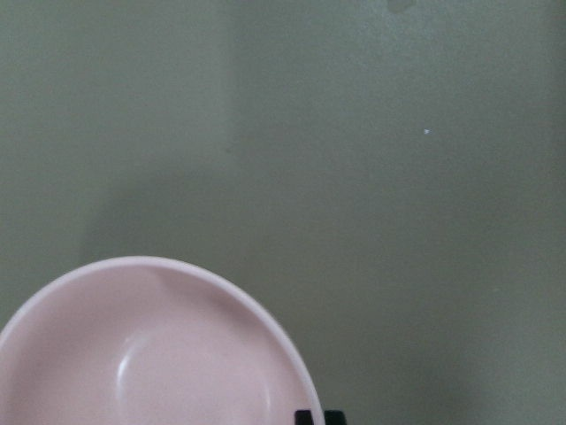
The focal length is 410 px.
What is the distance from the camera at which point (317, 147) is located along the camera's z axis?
211 millimetres

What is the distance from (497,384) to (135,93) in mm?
242

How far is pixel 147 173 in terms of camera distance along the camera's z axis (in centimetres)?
23.1

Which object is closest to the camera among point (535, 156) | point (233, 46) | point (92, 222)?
point (535, 156)

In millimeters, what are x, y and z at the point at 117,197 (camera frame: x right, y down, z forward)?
(-96, -8, 235)

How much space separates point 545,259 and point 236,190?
15.5cm

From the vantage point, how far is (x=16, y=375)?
0.570ft

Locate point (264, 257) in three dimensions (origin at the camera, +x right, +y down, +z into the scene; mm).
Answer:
(-10, 25, 218)

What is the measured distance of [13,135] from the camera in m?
0.25

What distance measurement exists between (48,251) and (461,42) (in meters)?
0.26

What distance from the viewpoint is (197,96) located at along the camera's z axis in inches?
8.78

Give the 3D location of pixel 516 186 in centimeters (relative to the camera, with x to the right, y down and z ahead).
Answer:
(11.0, -1.2, 19.3)

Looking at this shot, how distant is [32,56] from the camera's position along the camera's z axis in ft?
0.80

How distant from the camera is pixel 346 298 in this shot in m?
0.21

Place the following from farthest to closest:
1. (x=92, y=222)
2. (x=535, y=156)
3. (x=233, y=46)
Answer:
(x=92, y=222)
(x=233, y=46)
(x=535, y=156)

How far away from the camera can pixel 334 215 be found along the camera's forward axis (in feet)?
0.69

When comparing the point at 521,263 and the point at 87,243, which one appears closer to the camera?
the point at 521,263

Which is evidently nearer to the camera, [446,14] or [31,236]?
[446,14]

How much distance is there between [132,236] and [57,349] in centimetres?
7.1

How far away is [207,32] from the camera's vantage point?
221mm

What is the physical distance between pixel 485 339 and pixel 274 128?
148 mm

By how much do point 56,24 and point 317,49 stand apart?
0.16m

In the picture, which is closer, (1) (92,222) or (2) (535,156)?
(2) (535,156)
